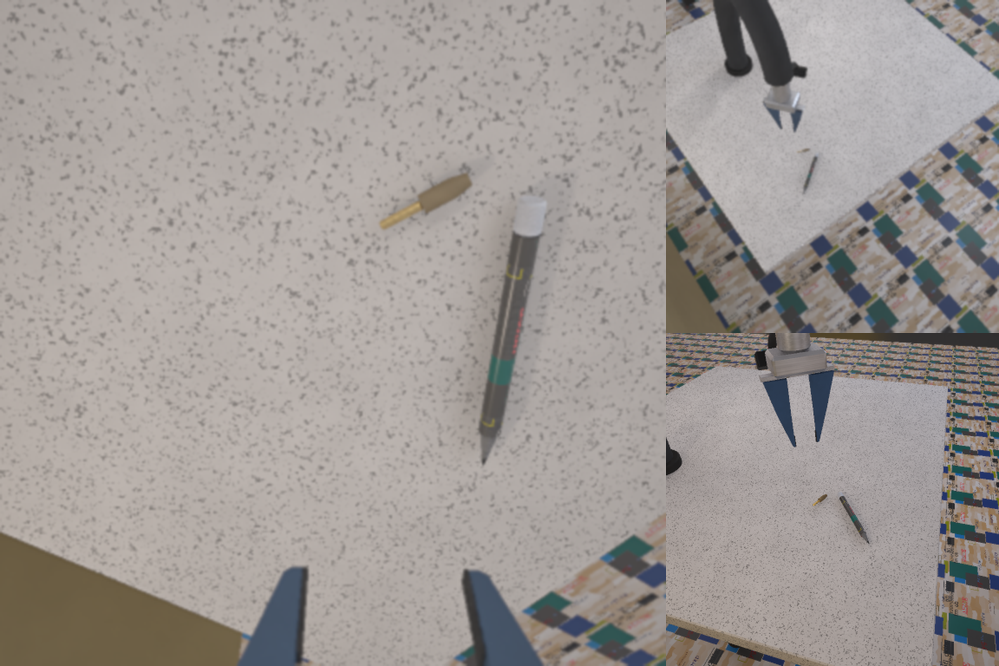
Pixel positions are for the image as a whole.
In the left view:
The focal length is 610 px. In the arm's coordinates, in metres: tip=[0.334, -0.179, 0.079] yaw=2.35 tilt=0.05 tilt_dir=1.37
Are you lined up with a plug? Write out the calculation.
Plug: at (431, 198)
Where the gripper would land: (357, 266)
Error right in the image ≈ 0.027 m
Error up in the image ≈ 0.033 m
Image right, in the arm's axes = (cos(yaw), sin(yaw)) = (cos(2.35), sin(2.35)) = (-0.703, 0.711)
Image up, in the arm's axes = (-sin(yaw), cos(yaw)) = (-0.711, -0.703)
Move = error right × image right + error up × image up = 0.027 × (-0.703, 0.711) + 0.033 × (-0.711, -0.703) = (-0.042, -0.004) m
Target = tip + move = (0.334, -0.179) + (-0.042, -0.004) = (0.292, -0.183) m
Distance to move = √((-0.042)² + (-0.004)²) = 0.042 m
Lined up (within 0.02 m)? 0.042 ≥ 0.02, so no
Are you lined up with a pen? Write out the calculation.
Pen: at (510, 317)
Where the gripper would land: (357, 266)
Error right in the image ≈ 0.064 m
Error up in the image ≈ -0.019 m
Image right, in the arm's axes = (cos(yaw), sin(yaw)) = (cos(2.35), sin(2.35)) = (-0.703, 0.711)
Image up, in the arm's axes = (-sin(yaw), cos(yaw)) = (-0.711, -0.703)
Move = error right × image right + error up × image up = 0.064 × (-0.703, 0.711) + (-0.019) × (-0.711, -0.703) = (-0.031, 0.059) m
Target = tip + move = (0.334, -0.179) + (-0.031, 0.059) = (0.303, -0.120) m
Distance to move = √((-0.031)² + 0.059²) = 0.067 m
Lined up (within 0.02 m)? 0.067 ≥ 0.02, so no
